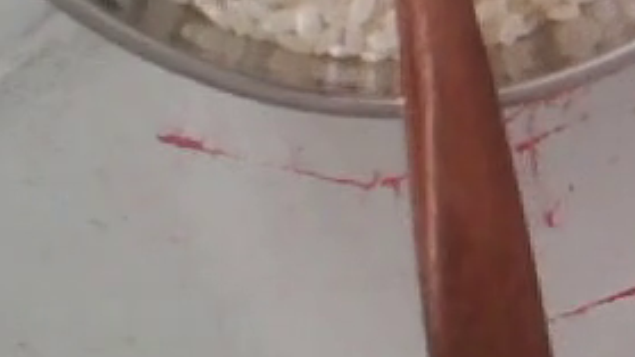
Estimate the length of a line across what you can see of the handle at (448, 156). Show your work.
True span ≈ 1.3 cm
Opposite edges: (409, 162), (509, 148)
Span in pixels = √((509 − 409)² + (162 − 148)²) = 101 px
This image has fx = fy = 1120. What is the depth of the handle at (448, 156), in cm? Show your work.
Depth = focal length × true span ÷ span in pixels = 1120 × 1.3 ÷ 101 = 14.4 cm
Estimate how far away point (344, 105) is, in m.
0.15
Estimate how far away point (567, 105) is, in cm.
21.9
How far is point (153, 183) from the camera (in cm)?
21.6
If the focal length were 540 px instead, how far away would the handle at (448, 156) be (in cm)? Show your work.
Depth = focal length × true span ÷ span in pixels = 540 × 1.3 ÷ 101 = 7.0 cm
